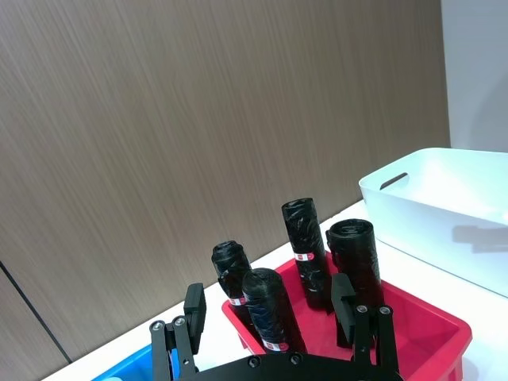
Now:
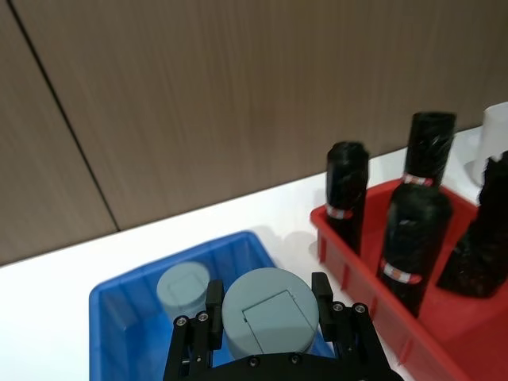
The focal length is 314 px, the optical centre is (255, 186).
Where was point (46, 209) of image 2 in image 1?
out of view
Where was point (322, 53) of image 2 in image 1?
[219, 168]
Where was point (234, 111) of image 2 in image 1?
[156, 230]
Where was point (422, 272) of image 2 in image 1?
[286, 340]
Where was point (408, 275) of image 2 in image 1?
[277, 345]
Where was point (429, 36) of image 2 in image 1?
[306, 134]
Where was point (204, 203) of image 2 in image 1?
[149, 316]
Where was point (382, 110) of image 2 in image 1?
[291, 197]
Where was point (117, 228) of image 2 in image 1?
[69, 361]
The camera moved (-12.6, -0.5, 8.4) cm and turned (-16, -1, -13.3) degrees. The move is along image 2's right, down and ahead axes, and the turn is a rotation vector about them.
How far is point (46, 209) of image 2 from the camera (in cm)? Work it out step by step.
In image 1: out of view, so can't triangulate
Depth by eye: about 42.6 cm
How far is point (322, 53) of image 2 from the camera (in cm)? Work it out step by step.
In image 1: (219, 168)
Lens distortion: small
Corrected for the turn = (219, 168) rotated by (16, 1, 13.3) degrees = (239, 69)
Parallax in x = 239 - 322 = -83 px
Pixels from centre = 239 - 255 = -16 px
Depth = (focal length * move right - pixels from centre * move ahead) / parallax = (314 * (-12.6) - (-16) * 8.4) / (-83) = (-3956.4 - (-134.4)) / (-83) = -3822 / (-83) = 46.0 cm
